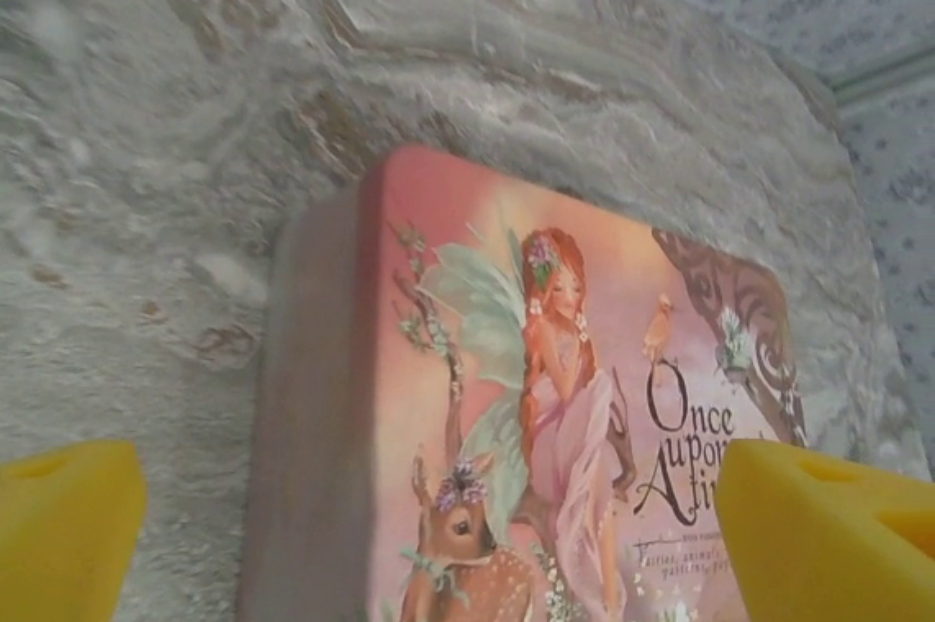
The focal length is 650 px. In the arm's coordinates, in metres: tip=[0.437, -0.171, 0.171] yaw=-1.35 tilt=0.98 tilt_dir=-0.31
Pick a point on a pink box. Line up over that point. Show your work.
Pink box: pixel (514, 374)
Spot straight below the gripper: (144, 472)
Error right in the picture ≈ 0.085 m
Error up in the picture ≈ 0.030 m
Picture right, in the arm's axes = (cos(yaw), sin(yaw)) = (cos(-1.35), sin(-1.35)) = (0.219, -0.976)
Picture up, in the arm's axes = (-sin(yaw), cos(yaw)) = (0.976, 0.219)
Move = error right · picture right + error up · picture up = 0.085 · (0.219, -0.976) + 0.030 · (0.976, 0.219) = (0.048, -0.076) m
New position = tip + move = (0.437, -0.171) + (0.048, -0.076) = (0.485, -0.247) m
Length of the move = √(0.048² + (-0.076)²) = 0.090 m
Already lined up (within 0.02 m)? 0.090 ≥ 0.02, so no
